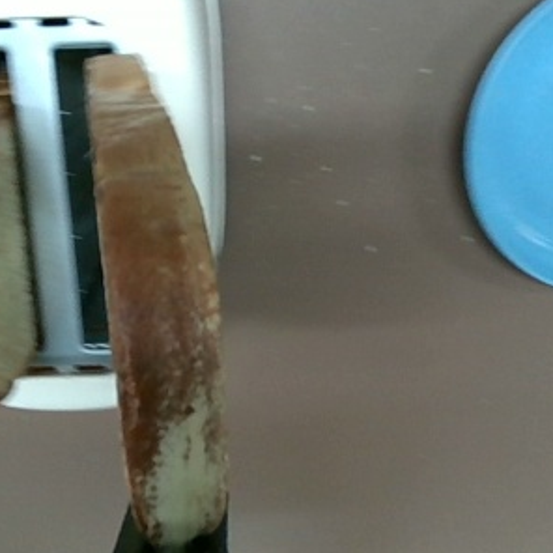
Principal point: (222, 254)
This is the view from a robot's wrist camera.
What are the coordinates, in centimetres, of the slice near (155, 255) in a camera-centered frame with axes x forward, y right, z down?
=> [11.7, -1.1, 0.0]
